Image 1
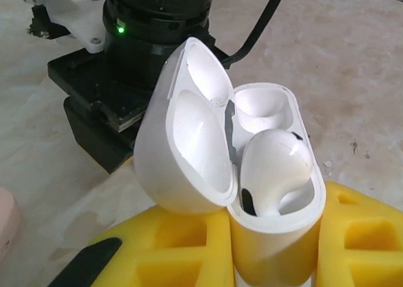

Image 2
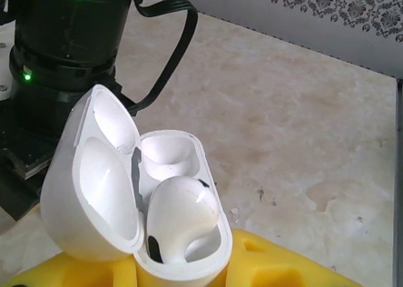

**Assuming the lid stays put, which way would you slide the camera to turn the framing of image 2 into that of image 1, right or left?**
left

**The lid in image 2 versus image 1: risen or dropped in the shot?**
dropped

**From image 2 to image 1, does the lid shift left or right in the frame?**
right

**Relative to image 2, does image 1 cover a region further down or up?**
down

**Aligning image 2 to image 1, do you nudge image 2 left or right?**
right

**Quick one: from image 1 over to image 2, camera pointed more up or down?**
up

